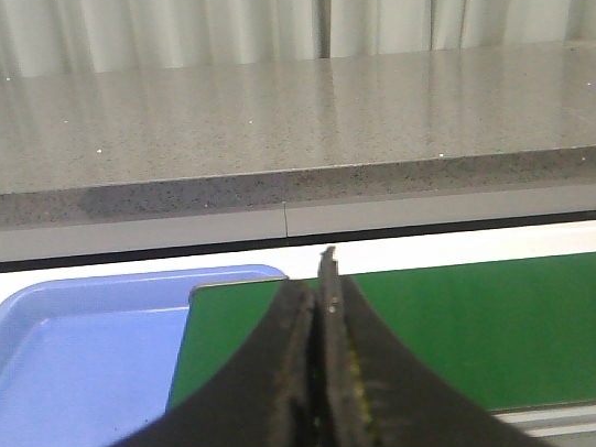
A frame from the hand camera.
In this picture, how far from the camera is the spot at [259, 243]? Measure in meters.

0.630 m.

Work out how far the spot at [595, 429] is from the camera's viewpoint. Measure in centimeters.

32.0 cm.

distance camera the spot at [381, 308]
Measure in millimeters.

396 mm.

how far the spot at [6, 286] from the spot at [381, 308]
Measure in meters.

0.409 m.

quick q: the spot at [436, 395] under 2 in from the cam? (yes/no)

No.

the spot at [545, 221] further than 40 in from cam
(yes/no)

No.

